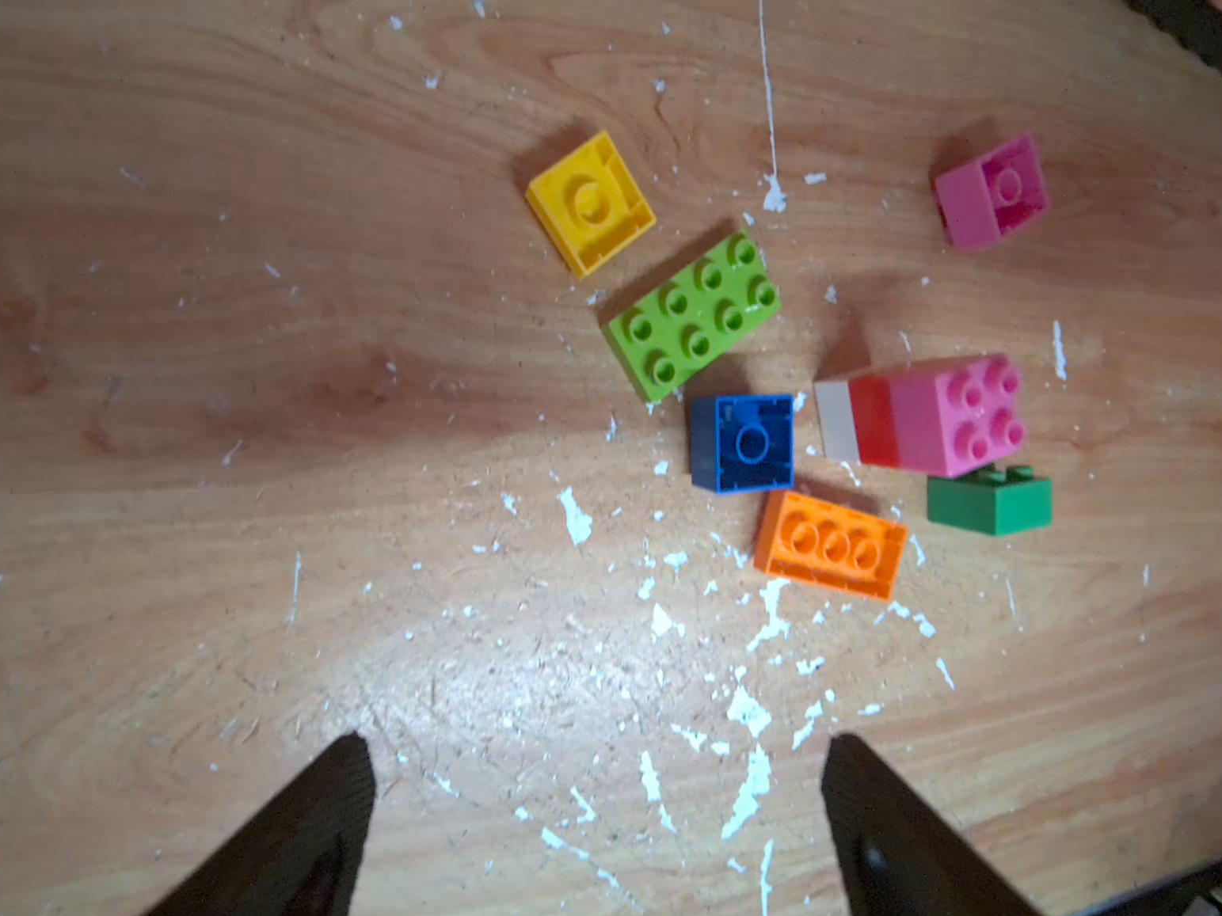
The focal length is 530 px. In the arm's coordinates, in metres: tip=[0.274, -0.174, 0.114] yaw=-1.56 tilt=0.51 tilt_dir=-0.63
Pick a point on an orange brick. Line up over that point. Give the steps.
Orange brick: at (826, 545)
Going straight down, the gripper lands at: (507, 592)
Offset right in the picture ≈ 0.131 m
Offset up in the picture ≈ 0.009 m
Picture right, in the arm's axes = (cos(yaw), sin(yaw)) = (cos(-1.56), sin(-1.56)) = (0.011, -1.000)
Picture up, in the arm's axes = (-sin(yaw), cos(yaw)) = (1.000, 0.011)
Move = offset right · picture right + offset up · picture up = 0.131 · (0.011, -1.000) + 0.009 · (1.000, 0.011) = (0.010, -0.131) m
New position = tip + move = (0.274, -0.174) + (0.010, -0.131) = (0.284, -0.305) m
Distance to move = √(0.010² + (-0.131)²) = 0.131 m
Lined up to begin with (within 0.02 m)? 0.131 ≥ 0.02, so no
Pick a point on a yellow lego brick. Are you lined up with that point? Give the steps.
Yellow lego brick: at (588, 203)
Going straight down, the gripper lands at: (507, 592)
Offset right in the picture ≈ 0.027 m
Offset up in the picture ≈ 0.126 m
Picture right, in the arm's axes = (cos(yaw), sin(yaw)) = (cos(-1.56), sin(-1.56)) = (0.011, -1.000)
Picture up, in the arm's axes = (-sin(yaw), cos(yaw)) = (1.000, 0.011)
Move = offset right · picture right + offset up · picture up = 0.027 · (0.011, -1.000) + 0.126 · (1.000, 0.011) = (0.126, -0.026) m
New position = tip + move = (0.274, -0.174) + (0.126, -0.026) = (0.400, -0.200) m
Distance to move = √(0.126² + (-0.026)²) = 0.129 m
Lined up (within 0.02 m)? 0.129 ≥ 0.02, so no
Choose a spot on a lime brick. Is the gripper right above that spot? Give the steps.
Lime brick: at (721, 298)
Going straight down, the gripper lands at: (507, 592)
Offset right in the picture ≈ 0.077 m
Offset up in the picture ≈ 0.098 m
Picture right, in the arm's axes = (cos(yaw), sin(yaw)) = (cos(-1.56), sin(-1.56)) = (0.011, -1.000)
Picture up, in the arm's axes = (-sin(yaw), cos(yaw)) = (1.000, 0.011)
Move = offset right · picture right + offset up · picture up = 0.077 · (0.011, -1.000) + 0.098 · (1.000, 0.011) = (0.099, -0.076) m
New position = tip + move = (0.274, -0.174) + (0.099, -0.076) = (0.373, -0.250) m
Distance to move = √(0.099² + (-0.076)²) = 0.125 m
Lined up (within 0.02 m)? 0.125 ≥ 0.02, so no
